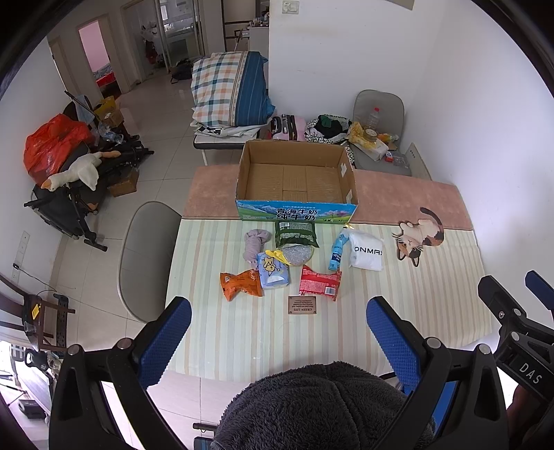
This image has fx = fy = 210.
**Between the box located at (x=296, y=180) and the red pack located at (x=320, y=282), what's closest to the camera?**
the red pack

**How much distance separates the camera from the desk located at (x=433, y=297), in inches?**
That's 21.4 in.

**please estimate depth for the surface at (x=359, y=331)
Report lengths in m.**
0.507 m, roughly.

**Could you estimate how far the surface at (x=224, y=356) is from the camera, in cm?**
47.2 cm, roughly.

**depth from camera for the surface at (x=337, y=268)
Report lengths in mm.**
Depth: 576 mm.

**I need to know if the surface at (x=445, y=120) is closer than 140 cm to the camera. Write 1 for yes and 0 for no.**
1

